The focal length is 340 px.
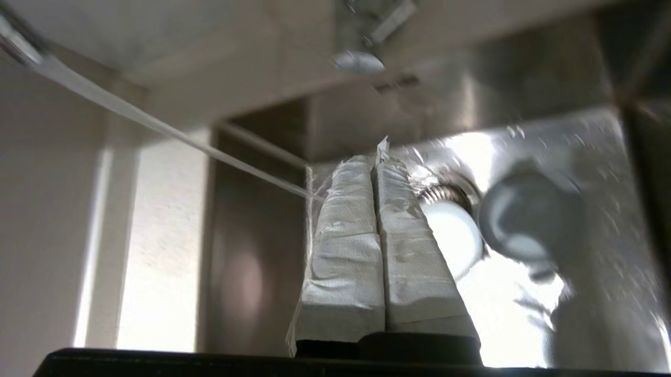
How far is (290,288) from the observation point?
0.577 m

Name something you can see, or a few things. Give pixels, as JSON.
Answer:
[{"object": "steel bowl", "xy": [530, 219]}, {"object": "mint-white bowl", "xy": [454, 235]}]
